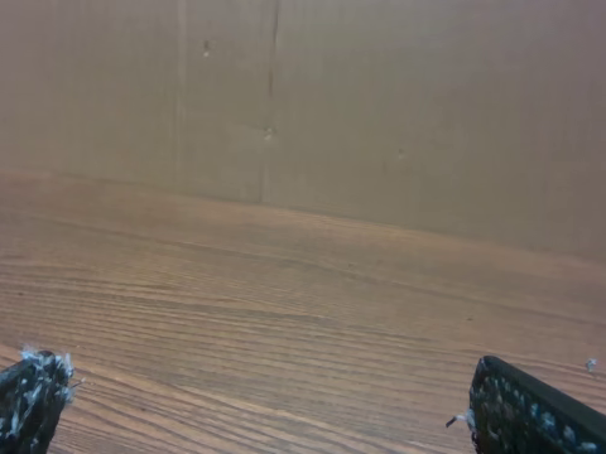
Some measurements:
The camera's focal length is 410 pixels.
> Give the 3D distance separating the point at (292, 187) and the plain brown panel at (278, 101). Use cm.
12.9 centimeters.
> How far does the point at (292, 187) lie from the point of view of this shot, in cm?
63.3 centimeters.
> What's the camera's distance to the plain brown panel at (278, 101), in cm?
58.7 centimeters.
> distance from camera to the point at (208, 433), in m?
0.280 meters.
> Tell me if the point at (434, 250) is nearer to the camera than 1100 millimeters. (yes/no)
Yes.
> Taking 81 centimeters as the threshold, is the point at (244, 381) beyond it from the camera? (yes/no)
No.
